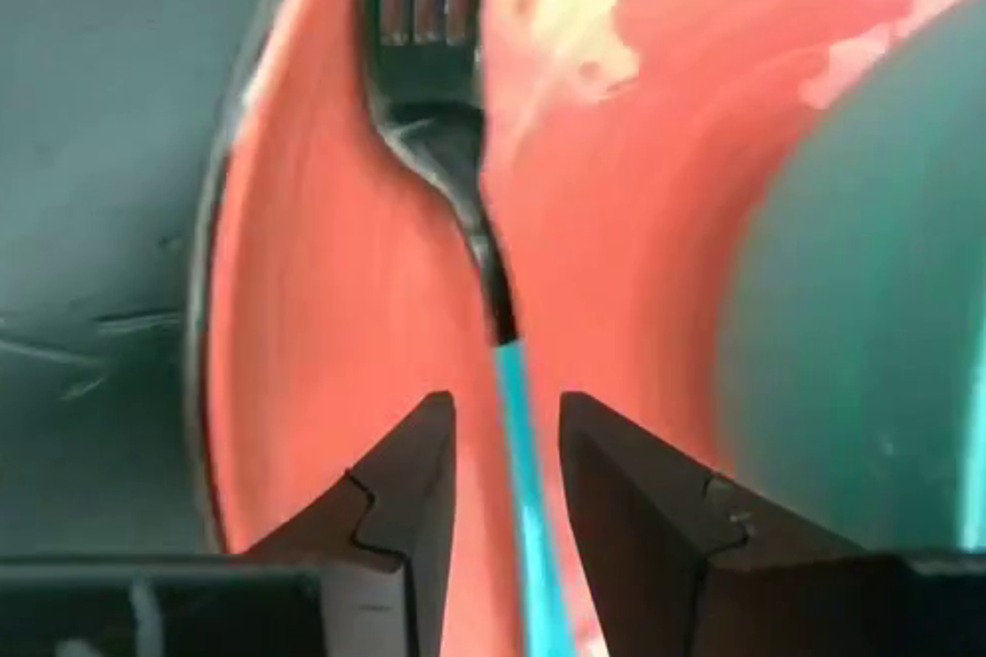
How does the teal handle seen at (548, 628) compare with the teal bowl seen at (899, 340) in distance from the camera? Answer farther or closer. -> farther
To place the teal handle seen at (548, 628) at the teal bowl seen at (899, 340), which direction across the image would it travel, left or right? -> right
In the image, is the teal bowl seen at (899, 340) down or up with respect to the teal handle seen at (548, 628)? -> up
